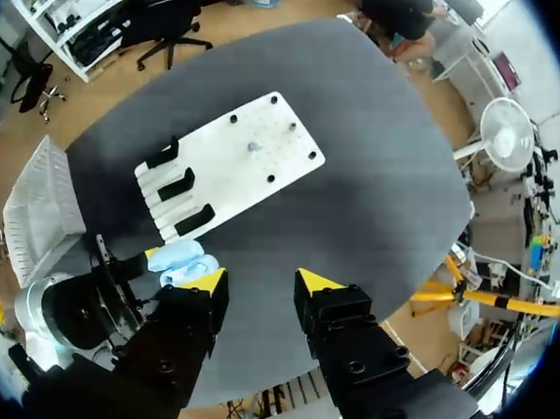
[request] I want to know how far the point at (280, 334) is from the camera. Reply in plain English.
[reply] The estimated depth of the point at (280, 334) from the camera is 310 mm.
[request] In this image, is the point at (387, 245) over 820 mm away from the camera? Answer yes or no.
[reply] no
[request] Can you tell me whether the point at (274, 86) or the point at (140, 63) is closer to the camera? Reply in plain English.
[reply] For the point at (274, 86) versus the point at (140, 63), closer to the camera is the point at (274, 86).
[request] What distance separates the point at (430, 247) from the camera? Reply in plain English.
[reply] The point at (430, 247) has a depth from the camera of 362 mm.
[request] Find the real distance, not the image one, between the point at (175, 70) and the point at (274, 86). Reply in plain English.
[reply] The distance from the point at (175, 70) to the point at (274, 86) is 219 mm.
